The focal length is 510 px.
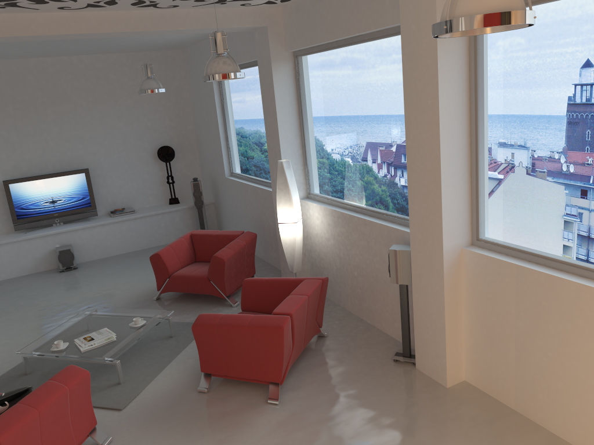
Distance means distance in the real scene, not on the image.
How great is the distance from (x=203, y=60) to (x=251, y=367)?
19.7 ft

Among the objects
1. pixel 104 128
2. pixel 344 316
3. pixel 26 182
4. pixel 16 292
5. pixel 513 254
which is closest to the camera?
pixel 513 254

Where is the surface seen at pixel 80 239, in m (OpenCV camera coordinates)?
(-3.75, 0.30, 8.93)

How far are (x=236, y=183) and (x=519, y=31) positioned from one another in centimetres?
574

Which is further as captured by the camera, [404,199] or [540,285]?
[404,199]

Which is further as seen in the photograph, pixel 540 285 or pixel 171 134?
pixel 171 134

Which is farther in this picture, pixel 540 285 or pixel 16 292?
pixel 16 292

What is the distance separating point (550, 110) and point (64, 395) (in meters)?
3.86

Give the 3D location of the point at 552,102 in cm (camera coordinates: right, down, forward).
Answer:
(165, -78, 331)

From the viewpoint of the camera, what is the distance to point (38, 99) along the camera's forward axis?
8.79m

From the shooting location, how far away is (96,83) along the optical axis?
30.0ft

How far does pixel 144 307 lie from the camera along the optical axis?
6.74 m

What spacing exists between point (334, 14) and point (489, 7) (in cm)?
346

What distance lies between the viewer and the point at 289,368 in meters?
4.55

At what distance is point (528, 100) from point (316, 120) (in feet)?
9.63

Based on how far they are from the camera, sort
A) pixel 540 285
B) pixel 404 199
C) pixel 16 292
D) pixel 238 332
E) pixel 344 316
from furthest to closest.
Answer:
1. pixel 16 292
2. pixel 344 316
3. pixel 404 199
4. pixel 238 332
5. pixel 540 285

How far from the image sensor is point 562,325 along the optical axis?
3.44 metres

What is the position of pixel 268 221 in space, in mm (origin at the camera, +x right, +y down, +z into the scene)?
(-418, -22, 7645)

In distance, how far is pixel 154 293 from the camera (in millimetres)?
7198

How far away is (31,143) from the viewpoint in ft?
29.0

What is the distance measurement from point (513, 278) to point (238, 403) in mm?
2472

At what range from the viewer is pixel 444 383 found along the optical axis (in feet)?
14.3

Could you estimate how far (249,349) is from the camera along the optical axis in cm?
443
